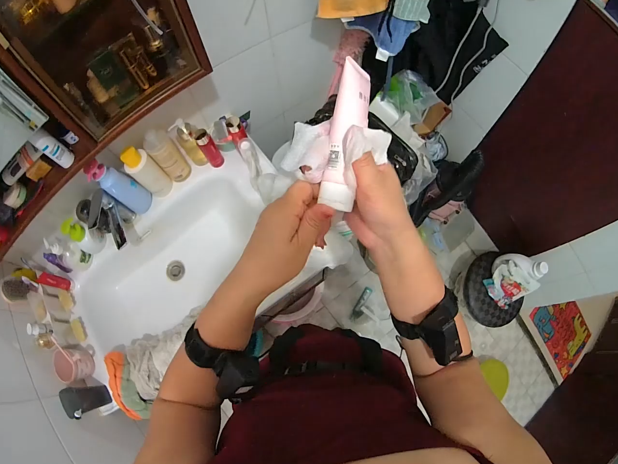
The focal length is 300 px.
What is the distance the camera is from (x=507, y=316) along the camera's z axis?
1.04 meters

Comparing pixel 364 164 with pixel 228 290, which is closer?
pixel 364 164

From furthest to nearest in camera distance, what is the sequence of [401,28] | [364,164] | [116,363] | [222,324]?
1. [116,363]
2. [401,28]
3. [222,324]
4. [364,164]

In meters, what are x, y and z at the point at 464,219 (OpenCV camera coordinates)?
(0.696, -0.057, 1.205)

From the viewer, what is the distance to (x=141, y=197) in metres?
0.70

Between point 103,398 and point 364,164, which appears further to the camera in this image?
point 103,398

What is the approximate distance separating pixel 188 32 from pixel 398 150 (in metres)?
0.53

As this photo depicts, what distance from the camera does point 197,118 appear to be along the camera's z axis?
72.9 centimetres

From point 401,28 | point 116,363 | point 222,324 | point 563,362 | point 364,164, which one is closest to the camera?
point 364,164

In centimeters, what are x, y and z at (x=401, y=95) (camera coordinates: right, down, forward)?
(28.7, -41.8, 81.4)

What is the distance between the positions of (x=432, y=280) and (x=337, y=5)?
611mm

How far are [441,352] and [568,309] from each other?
164.2cm

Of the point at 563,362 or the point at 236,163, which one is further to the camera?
the point at 563,362

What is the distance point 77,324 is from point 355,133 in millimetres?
859

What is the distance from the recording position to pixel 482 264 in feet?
3.60

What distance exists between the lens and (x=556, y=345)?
1126mm

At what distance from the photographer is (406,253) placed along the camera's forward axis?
0.29 metres

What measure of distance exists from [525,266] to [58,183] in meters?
1.38

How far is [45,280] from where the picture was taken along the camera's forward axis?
59.1 cm

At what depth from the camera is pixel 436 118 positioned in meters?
0.93

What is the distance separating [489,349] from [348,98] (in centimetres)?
151.4

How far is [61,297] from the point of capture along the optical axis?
63.8cm

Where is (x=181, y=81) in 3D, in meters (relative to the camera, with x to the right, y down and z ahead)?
(-0.234, -0.278, 0.464)
